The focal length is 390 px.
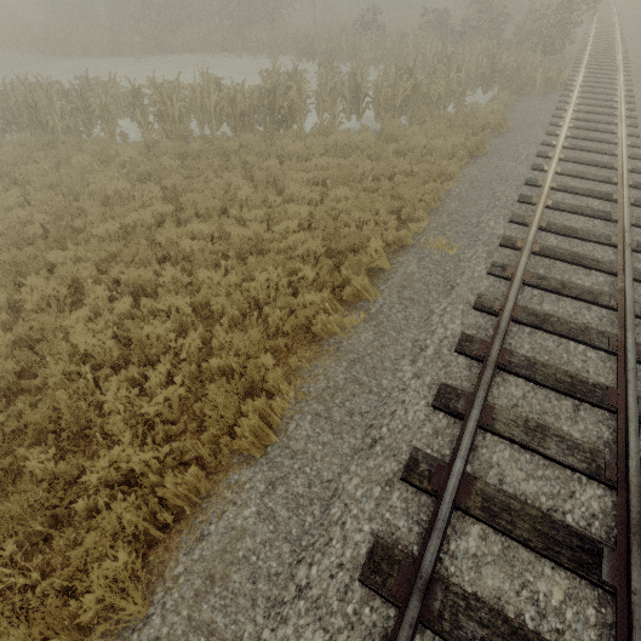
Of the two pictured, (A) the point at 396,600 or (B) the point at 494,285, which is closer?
(A) the point at 396,600

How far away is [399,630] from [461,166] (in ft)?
36.7

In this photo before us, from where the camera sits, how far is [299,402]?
17.2 ft

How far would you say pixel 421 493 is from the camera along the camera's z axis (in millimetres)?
4183

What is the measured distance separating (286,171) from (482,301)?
23.1ft

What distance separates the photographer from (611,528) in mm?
3992

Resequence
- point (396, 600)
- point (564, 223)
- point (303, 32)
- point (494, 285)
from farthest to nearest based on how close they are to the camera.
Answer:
point (303, 32), point (564, 223), point (494, 285), point (396, 600)

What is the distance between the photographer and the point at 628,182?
9007mm

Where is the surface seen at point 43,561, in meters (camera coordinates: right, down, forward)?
(-3.00, 2.59, 4.27)

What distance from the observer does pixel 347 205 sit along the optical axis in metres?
9.11

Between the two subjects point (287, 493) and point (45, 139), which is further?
point (45, 139)

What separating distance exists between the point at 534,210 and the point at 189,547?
28.6ft

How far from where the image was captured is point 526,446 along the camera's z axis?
4520 mm

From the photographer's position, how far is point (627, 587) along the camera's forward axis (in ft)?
11.7

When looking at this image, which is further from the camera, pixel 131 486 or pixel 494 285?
pixel 494 285

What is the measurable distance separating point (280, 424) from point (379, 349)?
5.97 feet

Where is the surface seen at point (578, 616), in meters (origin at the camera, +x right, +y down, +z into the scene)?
(2.15, 2.46, 3.50)

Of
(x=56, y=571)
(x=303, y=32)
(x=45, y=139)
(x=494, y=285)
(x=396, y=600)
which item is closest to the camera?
(x=396, y=600)

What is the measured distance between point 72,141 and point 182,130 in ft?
12.8

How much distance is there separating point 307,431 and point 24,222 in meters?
9.01

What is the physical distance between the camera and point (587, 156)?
422 inches

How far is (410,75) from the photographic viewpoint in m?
15.0
